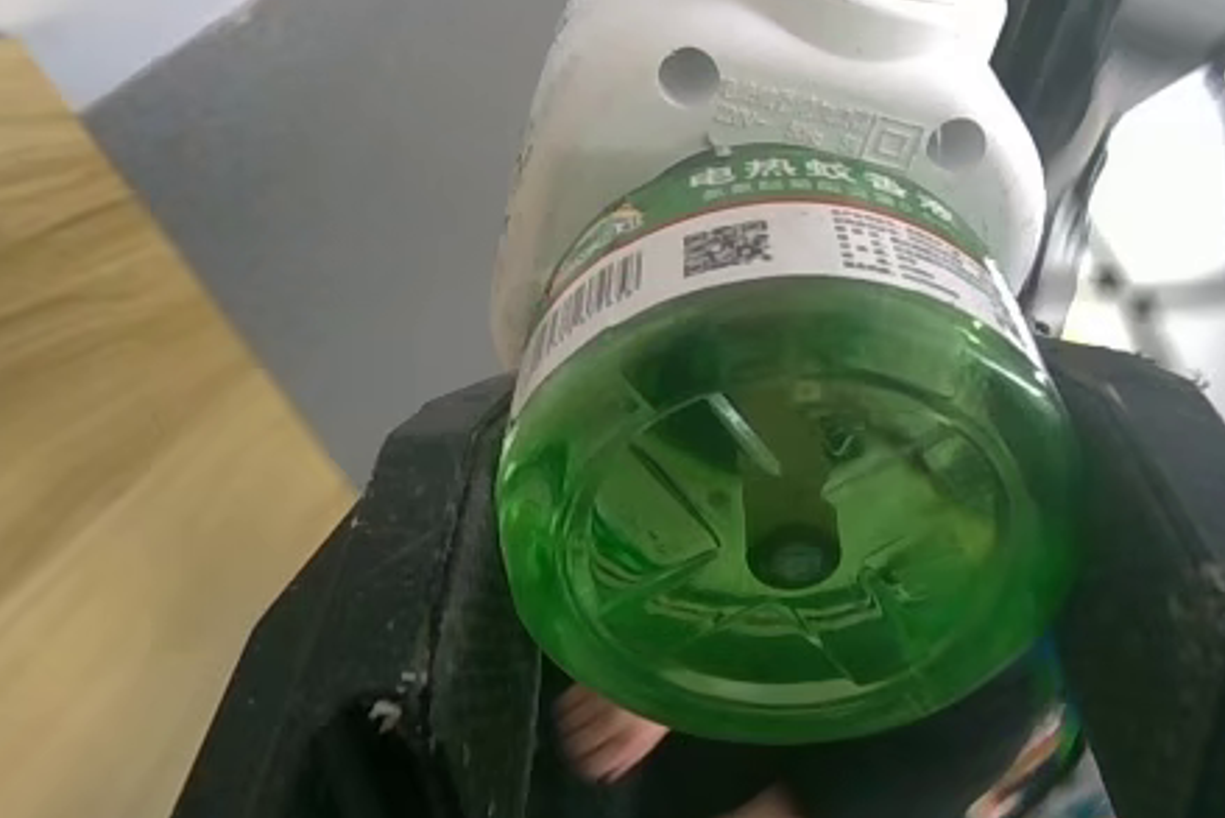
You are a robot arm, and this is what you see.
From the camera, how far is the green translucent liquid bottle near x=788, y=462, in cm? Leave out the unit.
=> 7.7
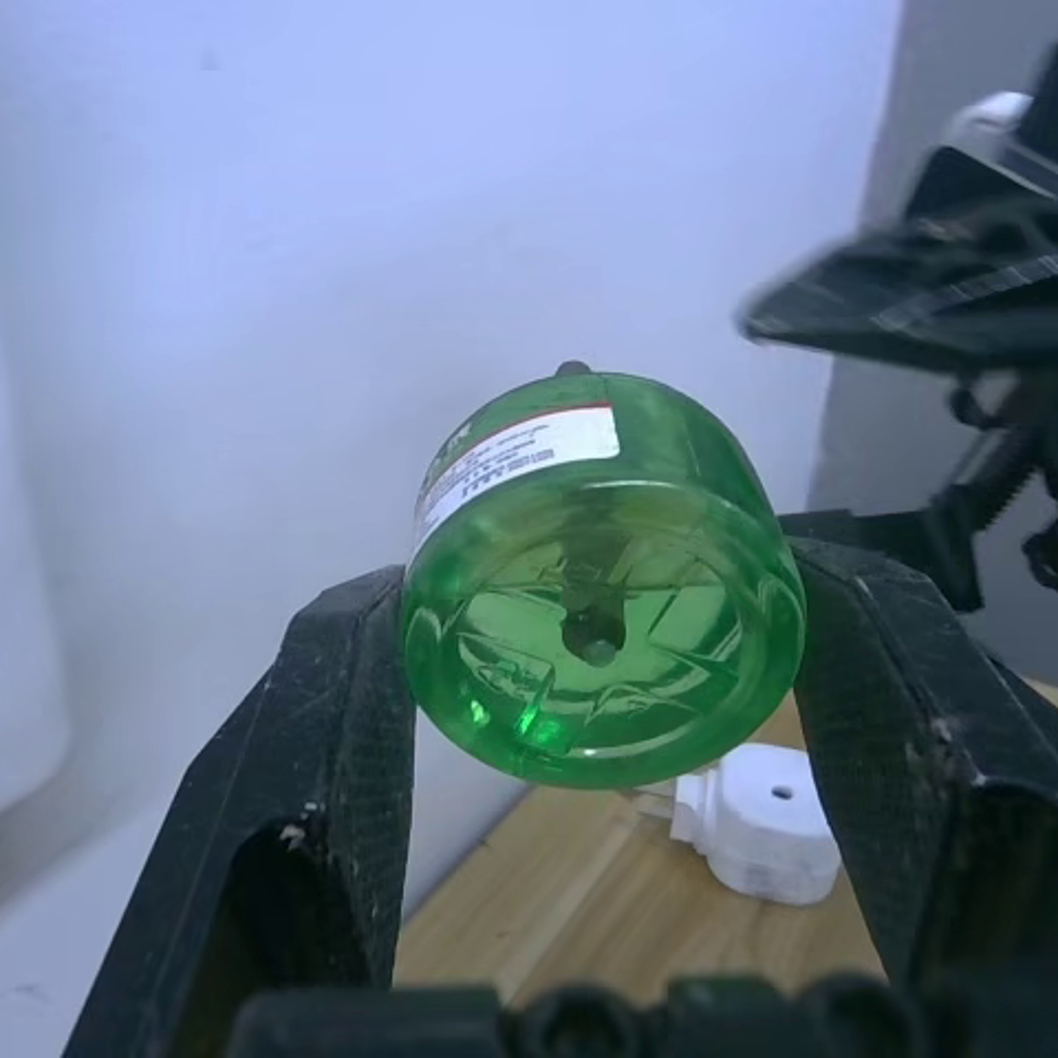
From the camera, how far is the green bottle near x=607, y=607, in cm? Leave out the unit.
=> 9.0
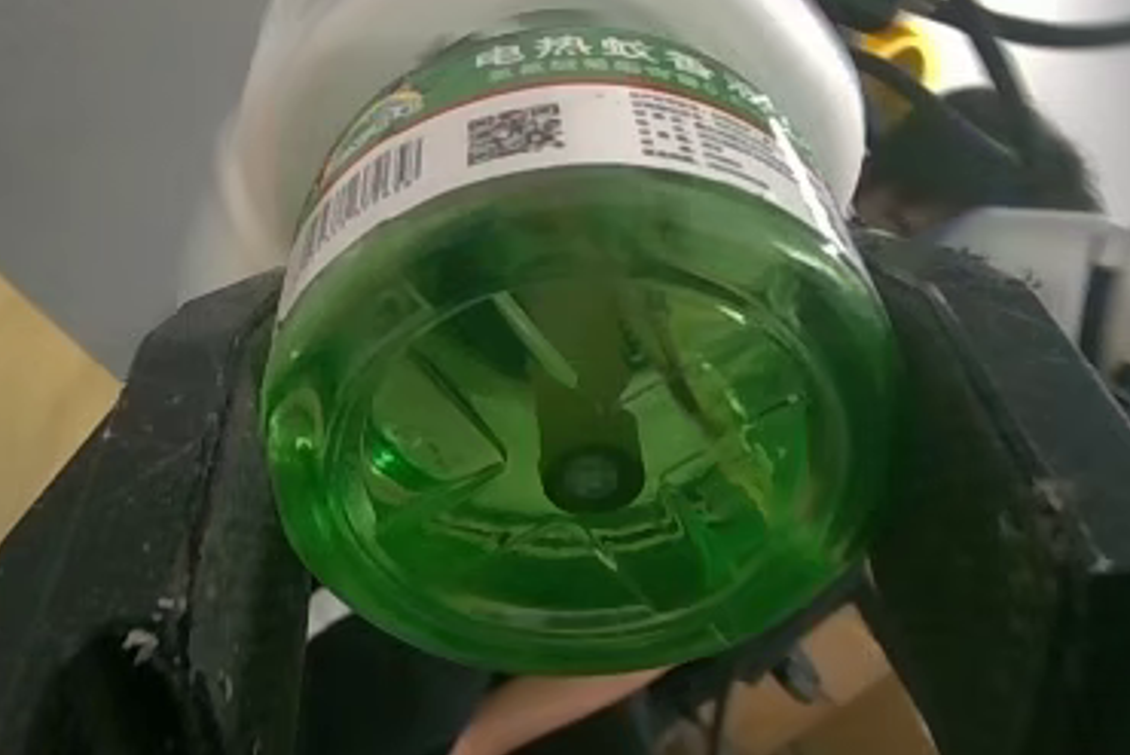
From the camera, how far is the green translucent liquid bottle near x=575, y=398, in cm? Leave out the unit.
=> 7.9
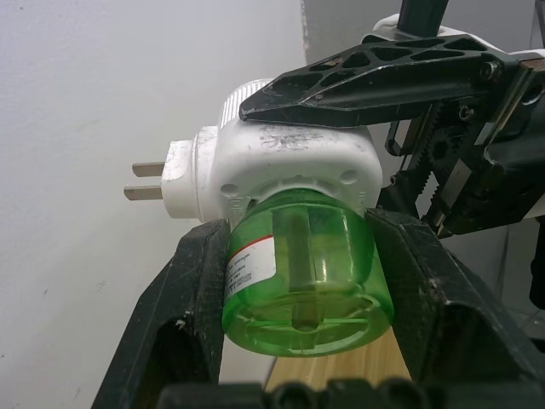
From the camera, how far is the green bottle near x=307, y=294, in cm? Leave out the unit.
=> 7.0
